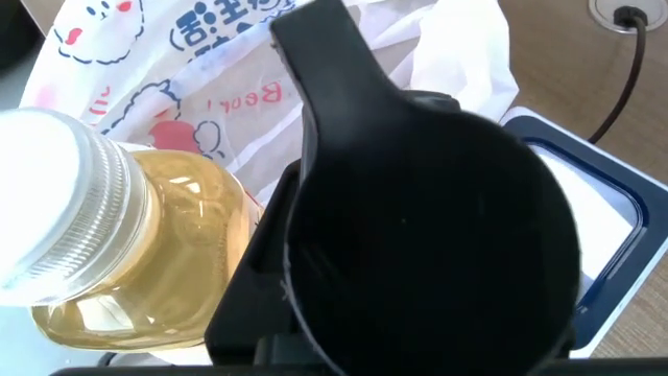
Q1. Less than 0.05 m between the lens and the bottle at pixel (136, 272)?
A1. Nope

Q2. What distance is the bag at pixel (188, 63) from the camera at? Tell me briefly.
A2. Estimated at 0.264 m.

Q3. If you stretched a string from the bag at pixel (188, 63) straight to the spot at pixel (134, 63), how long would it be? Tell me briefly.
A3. Best guess: 0.039 m.

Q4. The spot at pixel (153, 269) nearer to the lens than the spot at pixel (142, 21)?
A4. Yep

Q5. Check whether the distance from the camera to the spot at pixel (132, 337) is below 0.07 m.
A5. Nope

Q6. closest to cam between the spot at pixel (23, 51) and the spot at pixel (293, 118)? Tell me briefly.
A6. The spot at pixel (293, 118), it seems.

